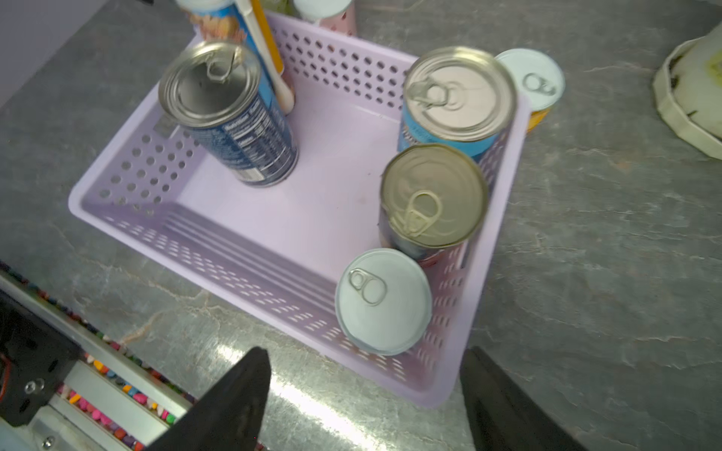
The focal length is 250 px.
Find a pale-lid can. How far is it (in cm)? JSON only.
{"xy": [384, 300], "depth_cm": 19.7}
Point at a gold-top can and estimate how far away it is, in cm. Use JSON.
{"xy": [434, 199], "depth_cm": 17.5}
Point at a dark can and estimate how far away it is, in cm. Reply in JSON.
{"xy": [234, 116], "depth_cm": 20.2}
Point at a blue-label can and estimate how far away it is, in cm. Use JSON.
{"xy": [458, 93], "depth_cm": 19.6}
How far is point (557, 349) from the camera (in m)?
0.24
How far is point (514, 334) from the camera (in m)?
0.25
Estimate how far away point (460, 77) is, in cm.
19.8
